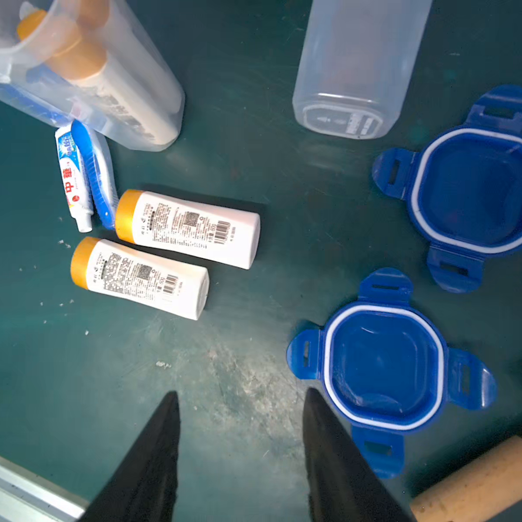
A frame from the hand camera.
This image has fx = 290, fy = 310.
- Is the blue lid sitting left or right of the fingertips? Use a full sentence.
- To grasp the blue lid, the jaws have to slide right.
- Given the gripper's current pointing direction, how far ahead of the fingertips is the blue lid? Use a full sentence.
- Measured along the approach axis, the fingertips are short of the blue lid by 0.088 m.
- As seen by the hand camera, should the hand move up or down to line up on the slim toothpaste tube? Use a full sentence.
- Judging by the wrist camera, the tool tip reaches alignment with the slim toothpaste tube by moving up.
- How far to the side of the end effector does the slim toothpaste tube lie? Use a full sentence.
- I need to move sideways to line up with the slim toothpaste tube, and the move is 0.146 m left.
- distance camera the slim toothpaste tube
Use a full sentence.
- Along the camera's viewing axis, the slim toothpaste tube is 0.260 m out.
